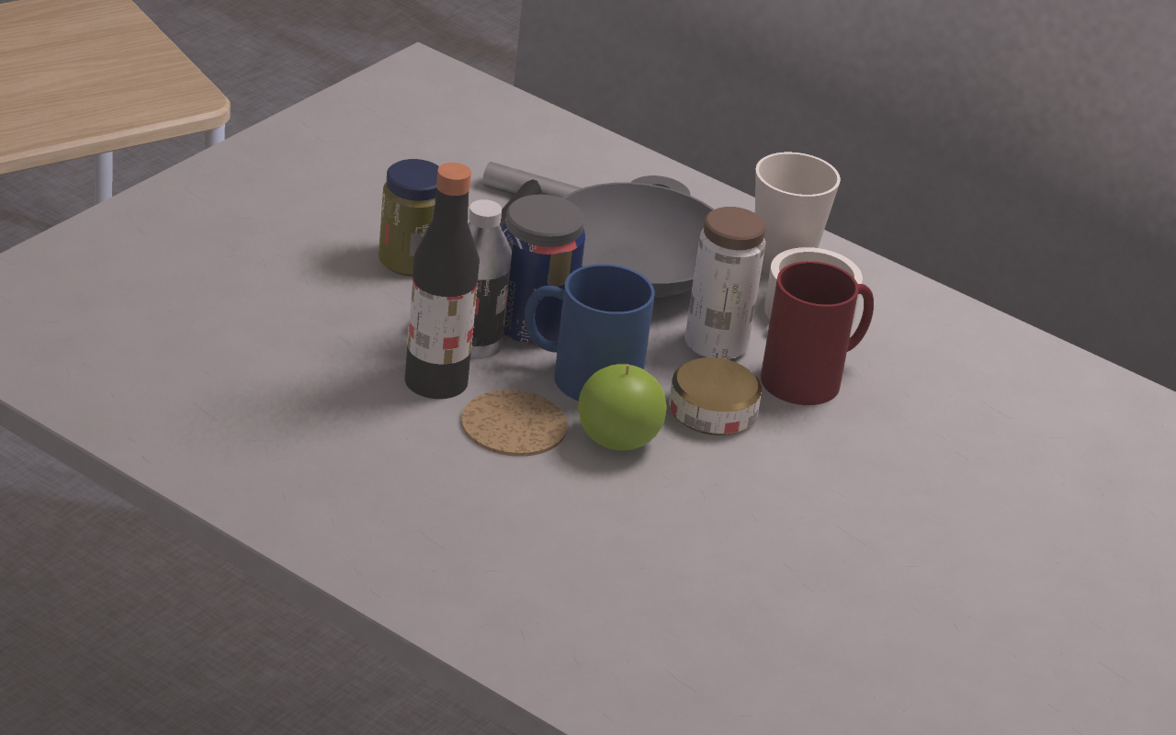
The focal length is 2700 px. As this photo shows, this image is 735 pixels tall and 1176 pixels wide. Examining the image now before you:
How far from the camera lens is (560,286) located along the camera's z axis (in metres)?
2.583

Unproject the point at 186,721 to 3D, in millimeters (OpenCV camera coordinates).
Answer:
(-515, 455, 3469)

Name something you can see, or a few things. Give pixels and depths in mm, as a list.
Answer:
- cup (793, 201): 2703 mm
- mug (595, 322): 2498 mm

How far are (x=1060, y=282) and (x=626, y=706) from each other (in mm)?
973

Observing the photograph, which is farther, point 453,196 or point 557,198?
point 557,198

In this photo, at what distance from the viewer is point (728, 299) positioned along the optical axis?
258.4 centimetres

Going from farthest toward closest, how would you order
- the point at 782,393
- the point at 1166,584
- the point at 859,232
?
the point at 859,232 → the point at 782,393 → the point at 1166,584

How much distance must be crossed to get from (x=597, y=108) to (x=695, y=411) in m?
0.838

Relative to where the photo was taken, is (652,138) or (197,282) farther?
(652,138)

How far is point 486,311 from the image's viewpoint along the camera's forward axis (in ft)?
8.406

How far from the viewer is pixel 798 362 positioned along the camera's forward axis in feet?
8.394

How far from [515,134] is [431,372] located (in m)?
0.512

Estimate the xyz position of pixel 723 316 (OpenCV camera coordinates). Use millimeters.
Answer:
(130, -49, 2595)

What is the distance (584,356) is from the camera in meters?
2.522

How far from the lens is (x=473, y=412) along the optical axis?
251.4cm

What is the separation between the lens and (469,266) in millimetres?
2461

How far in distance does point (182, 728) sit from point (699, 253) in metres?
1.218

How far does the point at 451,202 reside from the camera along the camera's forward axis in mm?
2427
